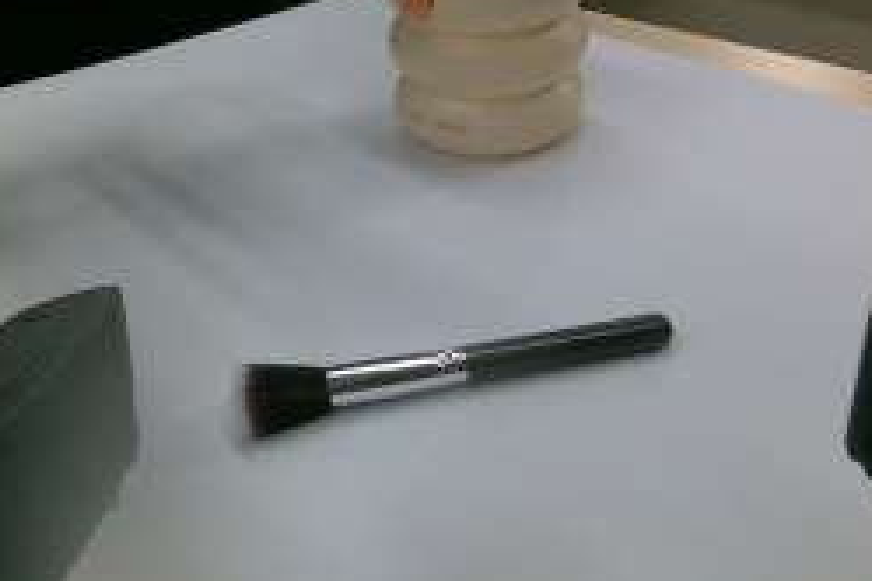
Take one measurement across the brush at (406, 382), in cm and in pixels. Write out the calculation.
True size ~ 14.2 cm
Edges: (244, 403), (665, 349)
Size in pixels = sqrt((665 - 244)**2 + (403 - 349)**2) = 424 px
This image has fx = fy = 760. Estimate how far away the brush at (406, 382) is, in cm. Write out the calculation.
Distance = focal length * true size / size in pixels = 760 * 14.2 / 424 = 25.5 cm
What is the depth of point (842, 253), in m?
0.300
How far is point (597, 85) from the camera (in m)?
0.457
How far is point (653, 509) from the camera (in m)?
0.209
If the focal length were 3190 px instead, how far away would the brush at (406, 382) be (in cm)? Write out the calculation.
Distance = focal length * true size / size in pixels = 3190 * 14.2 / 424 = 106.8 cm
